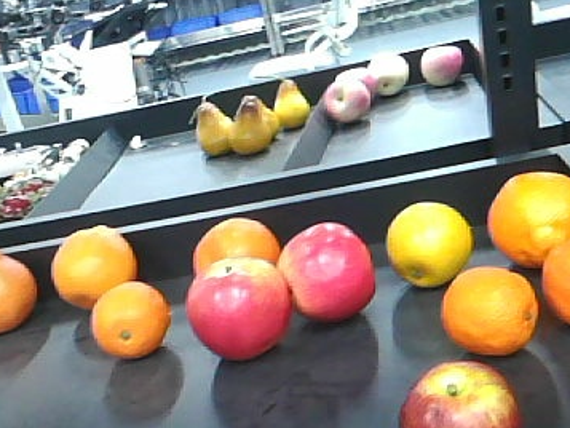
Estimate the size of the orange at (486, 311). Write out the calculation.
Physical size ≈ 7.4 cm
Endpoints: (441, 311), (537, 311)
Apparent size = 537 - 441 = 96 px
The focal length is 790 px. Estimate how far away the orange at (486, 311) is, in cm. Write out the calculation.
Distance from the camera = focal length × physical size / apparent size = 790 × 7.4 / 96 = 60.9 cm
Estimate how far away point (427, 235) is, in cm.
75.0
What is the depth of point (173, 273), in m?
0.96
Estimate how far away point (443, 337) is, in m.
0.70
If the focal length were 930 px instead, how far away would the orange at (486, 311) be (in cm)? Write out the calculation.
Distance from the camera = focal length × physical size / apparent size = 930 × 7.4 / 96 = 71.7 cm
